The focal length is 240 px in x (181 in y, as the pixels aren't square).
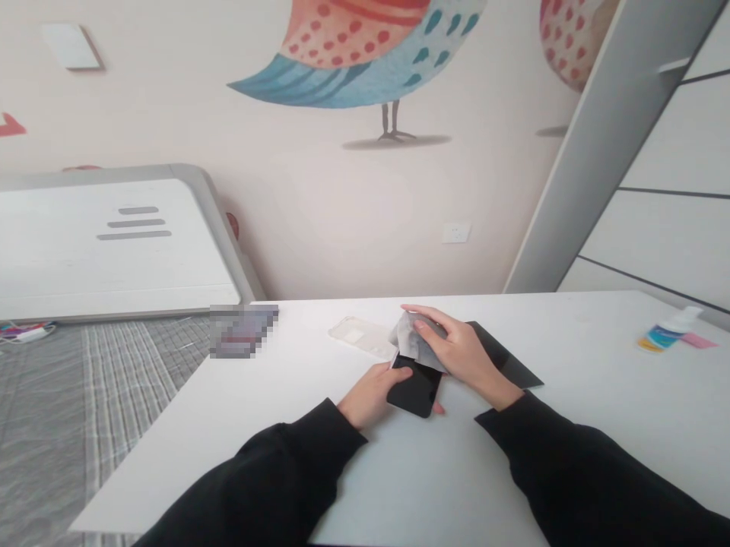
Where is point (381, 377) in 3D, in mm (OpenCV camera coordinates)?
(18, 154, 267)

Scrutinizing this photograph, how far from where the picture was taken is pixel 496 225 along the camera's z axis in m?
0.884

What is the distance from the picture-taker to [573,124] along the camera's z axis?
2.249 ft

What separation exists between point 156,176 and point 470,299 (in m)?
0.864

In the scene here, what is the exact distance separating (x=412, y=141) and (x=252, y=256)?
69.9cm

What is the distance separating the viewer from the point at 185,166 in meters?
0.581

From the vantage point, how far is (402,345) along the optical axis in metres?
0.302

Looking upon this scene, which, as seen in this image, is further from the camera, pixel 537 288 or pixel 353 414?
pixel 537 288

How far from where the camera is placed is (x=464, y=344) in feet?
0.939

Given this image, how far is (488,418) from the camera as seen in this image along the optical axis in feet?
0.897

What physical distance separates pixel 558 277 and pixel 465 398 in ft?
2.430

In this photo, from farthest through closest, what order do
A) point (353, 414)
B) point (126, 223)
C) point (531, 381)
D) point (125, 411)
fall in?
point (126, 223) > point (125, 411) > point (531, 381) > point (353, 414)

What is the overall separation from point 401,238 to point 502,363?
629 mm

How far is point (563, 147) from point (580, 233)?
326 mm

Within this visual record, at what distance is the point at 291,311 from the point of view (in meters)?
0.547

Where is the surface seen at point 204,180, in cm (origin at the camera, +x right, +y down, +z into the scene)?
(-41.2, -31.4, 60.2)

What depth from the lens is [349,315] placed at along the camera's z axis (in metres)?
0.521

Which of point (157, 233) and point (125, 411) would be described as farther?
point (157, 233)

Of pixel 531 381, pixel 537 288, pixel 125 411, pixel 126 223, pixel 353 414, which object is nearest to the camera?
pixel 353 414

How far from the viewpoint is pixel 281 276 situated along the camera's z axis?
0.925 metres

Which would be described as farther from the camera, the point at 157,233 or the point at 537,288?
the point at 537,288

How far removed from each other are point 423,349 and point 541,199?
82.2cm

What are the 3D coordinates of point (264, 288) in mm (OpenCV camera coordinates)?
(-407, 83, 949)
